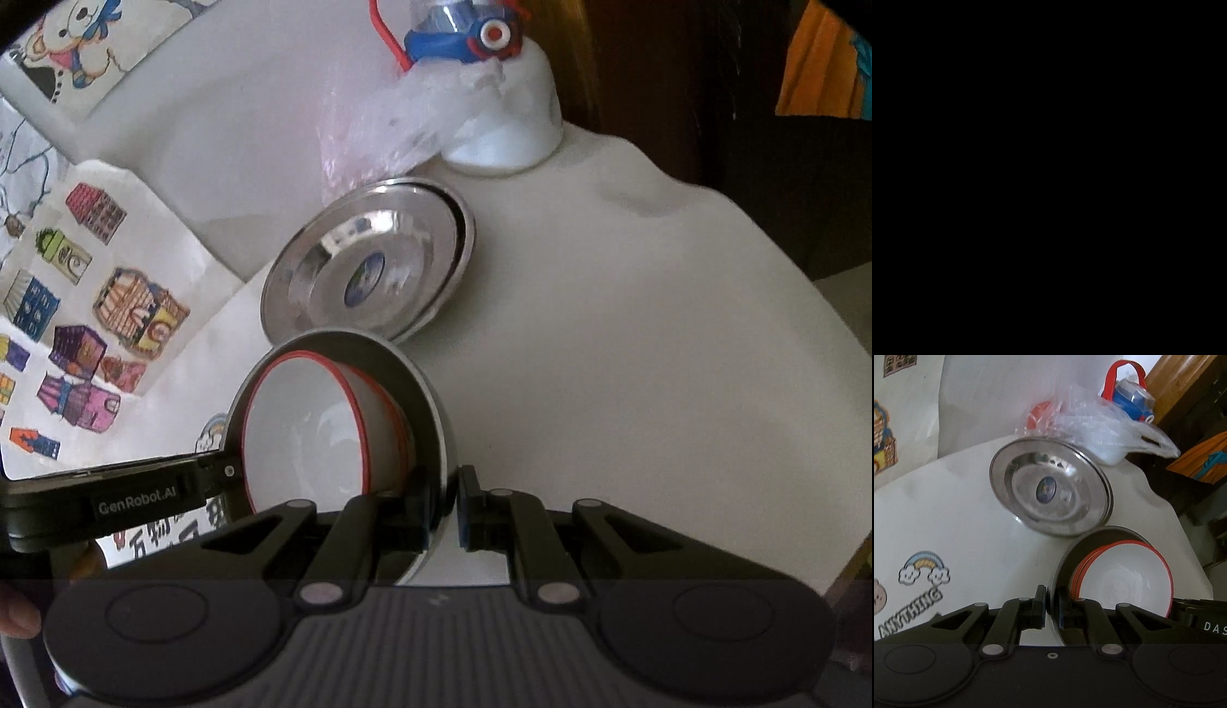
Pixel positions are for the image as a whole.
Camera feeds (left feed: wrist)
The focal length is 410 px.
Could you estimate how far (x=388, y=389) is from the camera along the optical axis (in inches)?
5.86

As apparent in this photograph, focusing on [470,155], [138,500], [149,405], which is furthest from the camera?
[149,405]

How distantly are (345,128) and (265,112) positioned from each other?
0.09m

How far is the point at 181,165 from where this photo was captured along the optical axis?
0.834 ft

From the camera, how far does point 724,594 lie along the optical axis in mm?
46

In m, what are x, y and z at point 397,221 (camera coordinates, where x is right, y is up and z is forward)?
(-0.034, 0.120, 0.291)

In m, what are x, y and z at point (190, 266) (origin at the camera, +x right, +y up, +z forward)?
(-0.237, 0.106, 0.321)

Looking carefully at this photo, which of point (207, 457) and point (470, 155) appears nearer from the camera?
point (207, 457)

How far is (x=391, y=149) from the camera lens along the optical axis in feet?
0.80

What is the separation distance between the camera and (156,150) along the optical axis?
0.752ft

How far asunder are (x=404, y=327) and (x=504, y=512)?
15.3 cm

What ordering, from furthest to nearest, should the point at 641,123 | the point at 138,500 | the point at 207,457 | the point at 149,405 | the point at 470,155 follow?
the point at 149,405
the point at 641,123
the point at 470,155
the point at 207,457
the point at 138,500

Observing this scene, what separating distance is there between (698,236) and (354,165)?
25.6 centimetres

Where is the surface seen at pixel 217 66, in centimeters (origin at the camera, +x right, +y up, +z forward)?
(-17.8, 24.8, 21.0)

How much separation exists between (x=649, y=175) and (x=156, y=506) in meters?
0.36

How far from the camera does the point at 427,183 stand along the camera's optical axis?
10.99 inches

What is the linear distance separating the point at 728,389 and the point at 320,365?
0.21 m

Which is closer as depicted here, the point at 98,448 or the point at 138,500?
the point at 138,500

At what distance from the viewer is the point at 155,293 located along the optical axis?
0.31m

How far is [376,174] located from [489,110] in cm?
10.1

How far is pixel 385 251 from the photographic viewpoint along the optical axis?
0.967 ft

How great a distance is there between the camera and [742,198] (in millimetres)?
441

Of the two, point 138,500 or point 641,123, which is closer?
point 138,500
